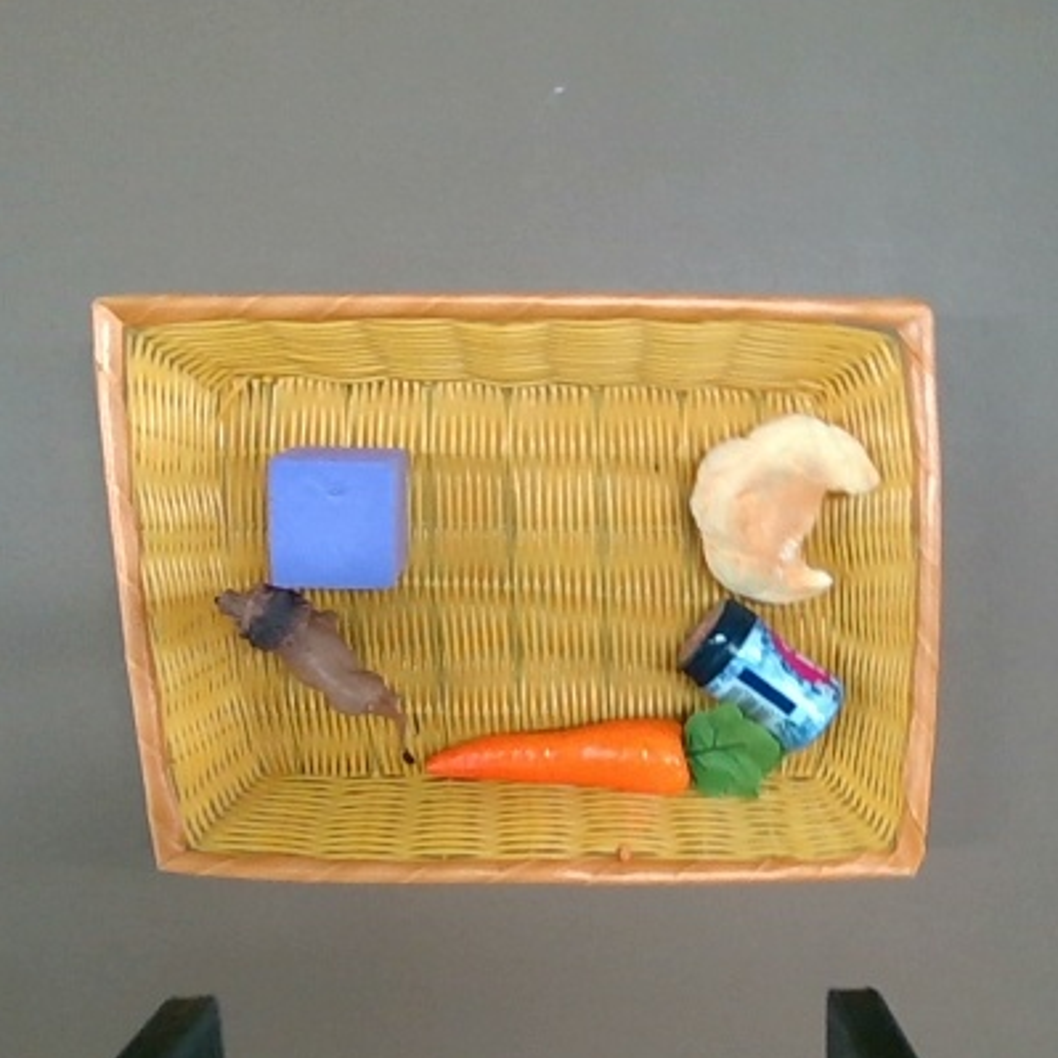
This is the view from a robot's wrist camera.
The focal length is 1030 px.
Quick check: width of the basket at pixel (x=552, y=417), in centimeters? 38.8 centimeters or so.
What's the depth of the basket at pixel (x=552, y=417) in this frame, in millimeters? Roughly 535 millimeters.
